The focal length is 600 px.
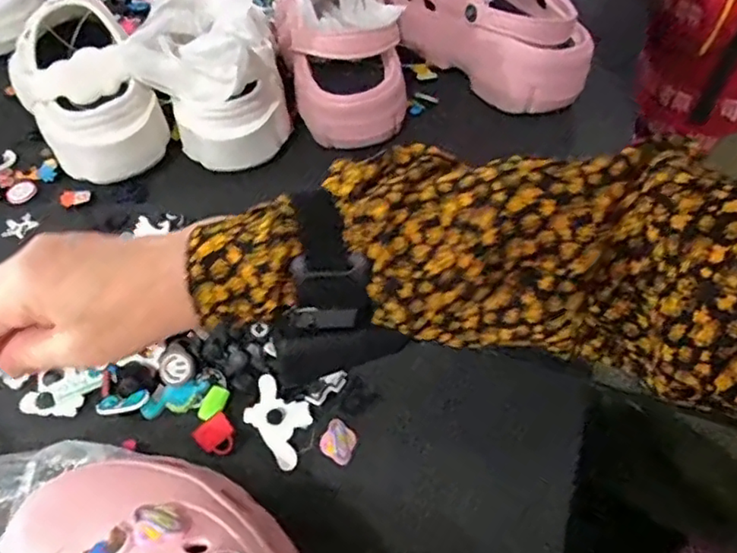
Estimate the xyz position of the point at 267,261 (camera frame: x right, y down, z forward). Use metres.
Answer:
(-0.046, -0.007, 0.270)

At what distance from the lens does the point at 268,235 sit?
274mm

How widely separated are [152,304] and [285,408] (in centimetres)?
13.2

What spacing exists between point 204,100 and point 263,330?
8.54 inches

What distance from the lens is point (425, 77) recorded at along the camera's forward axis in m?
0.634

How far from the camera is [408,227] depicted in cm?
28.7

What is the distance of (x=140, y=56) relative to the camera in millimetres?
486

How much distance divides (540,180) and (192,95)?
0.328 metres

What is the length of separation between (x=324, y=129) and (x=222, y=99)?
94 millimetres

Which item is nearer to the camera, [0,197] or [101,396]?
[101,396]

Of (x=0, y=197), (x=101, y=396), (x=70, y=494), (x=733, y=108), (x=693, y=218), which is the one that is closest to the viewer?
(x=693, y=218)

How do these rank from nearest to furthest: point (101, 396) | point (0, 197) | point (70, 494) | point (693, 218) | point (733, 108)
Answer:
point (693, 218) → point (70, 494) → point (101, 396) → point (0, 197) → point (733, 108)

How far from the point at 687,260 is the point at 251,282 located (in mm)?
186

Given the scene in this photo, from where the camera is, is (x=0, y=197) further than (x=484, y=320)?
Yes

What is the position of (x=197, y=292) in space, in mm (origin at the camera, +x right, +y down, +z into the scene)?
(-80, 7, 278)

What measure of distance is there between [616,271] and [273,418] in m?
0.214

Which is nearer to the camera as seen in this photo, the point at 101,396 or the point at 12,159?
the point at 101,396

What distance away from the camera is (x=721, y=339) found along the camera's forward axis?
243 mm

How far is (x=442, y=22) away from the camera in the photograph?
0.608 meters

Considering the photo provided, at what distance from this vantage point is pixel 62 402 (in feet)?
1.291

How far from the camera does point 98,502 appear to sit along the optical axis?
0.276m

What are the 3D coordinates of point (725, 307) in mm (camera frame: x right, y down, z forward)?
(139, 12, 238)

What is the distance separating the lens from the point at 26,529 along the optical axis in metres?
0.269
